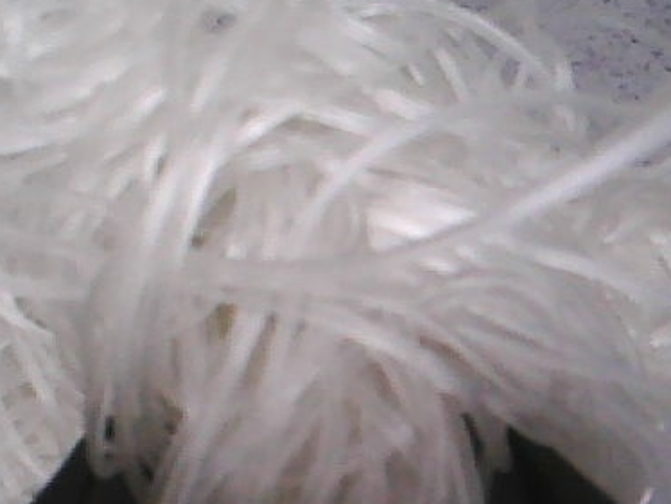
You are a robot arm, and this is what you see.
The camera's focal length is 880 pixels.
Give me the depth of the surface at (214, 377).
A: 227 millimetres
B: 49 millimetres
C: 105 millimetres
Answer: C
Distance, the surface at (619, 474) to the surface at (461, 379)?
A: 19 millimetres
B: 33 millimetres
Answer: B
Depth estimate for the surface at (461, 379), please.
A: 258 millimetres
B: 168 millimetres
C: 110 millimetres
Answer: C
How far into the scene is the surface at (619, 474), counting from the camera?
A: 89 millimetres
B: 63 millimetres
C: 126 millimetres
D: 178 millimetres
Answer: C
